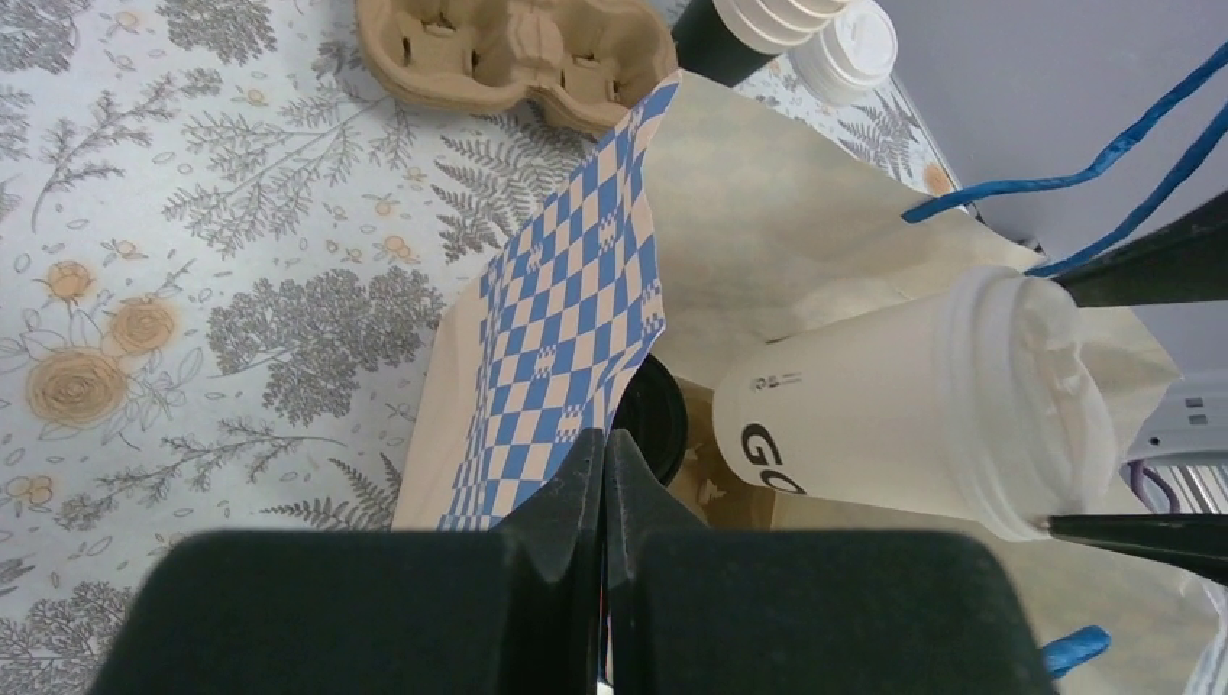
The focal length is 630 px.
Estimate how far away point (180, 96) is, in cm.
35.8
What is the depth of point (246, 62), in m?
0.377
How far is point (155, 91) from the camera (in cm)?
35.2
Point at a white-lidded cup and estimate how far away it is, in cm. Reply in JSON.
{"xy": [923, 409], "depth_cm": 18.3}
